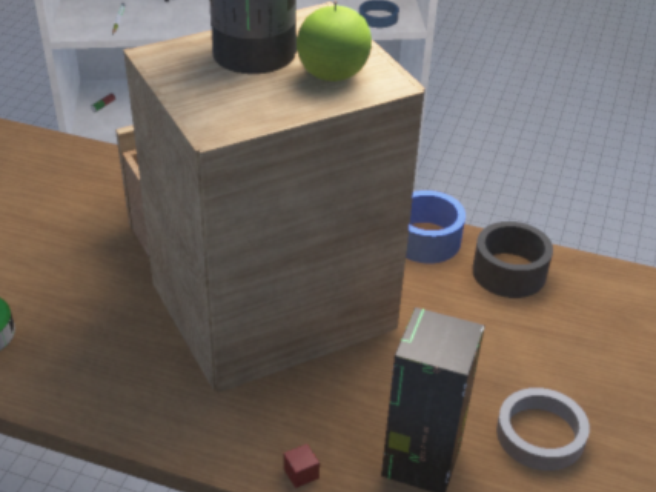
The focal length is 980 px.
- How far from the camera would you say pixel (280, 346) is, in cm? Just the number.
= 112.6
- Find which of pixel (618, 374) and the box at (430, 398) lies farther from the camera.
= pixel (618, 374)
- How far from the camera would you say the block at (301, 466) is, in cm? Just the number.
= 101.3
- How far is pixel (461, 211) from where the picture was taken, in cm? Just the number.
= 131.5
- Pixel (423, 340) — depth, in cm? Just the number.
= 93.5
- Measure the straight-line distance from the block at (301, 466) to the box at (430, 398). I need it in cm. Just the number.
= 16.8
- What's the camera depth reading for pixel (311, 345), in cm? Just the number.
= 115.1
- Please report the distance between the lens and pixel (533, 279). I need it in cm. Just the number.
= 124.5
